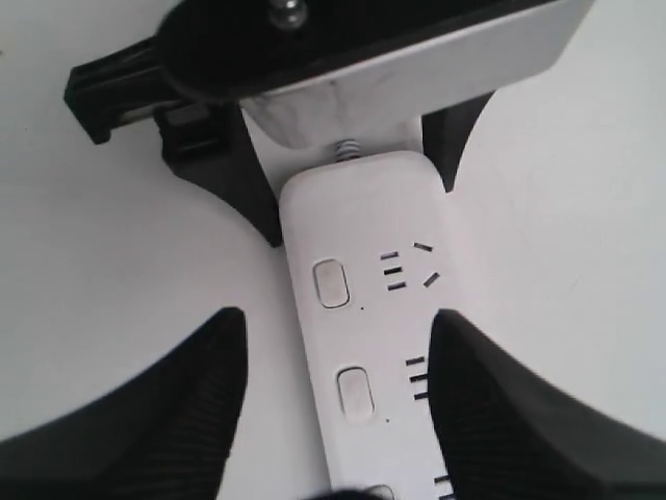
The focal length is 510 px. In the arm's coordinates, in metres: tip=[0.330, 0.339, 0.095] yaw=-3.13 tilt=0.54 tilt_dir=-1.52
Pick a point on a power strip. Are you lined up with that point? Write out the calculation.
Power strip: pixel (370, 270)
Spot straight below the gripper: (336, 352)
Offset right in the image ≈ 0.013 m
Offset up in the image ≈ 0.032 m
Image right, in the arm's axes = (cos(yaw), sin(yaw)) = (cos(-3.13), sin(-3.13)) = (-1.000, -0.012)
Image up, in the arm's axes = (-sin(yaw), cos(yaw)) = (0.012, -1.000)
Move = offset right × image right + offset up × image up = 0.013 × (-1.000, -0.012) + 0.032 × (0.012, -1.000) = (-0.013, -0.032) m
New position = tip + move = (0.330, 0.339) + (-0.013, -0.032) = (0.317, 0.307) m
Distance to move = √((-0.013)² + (-0.032)²) = 0.035 m
Lined up (within 0.02 m)? 0.035 ≥ 0.02, so no
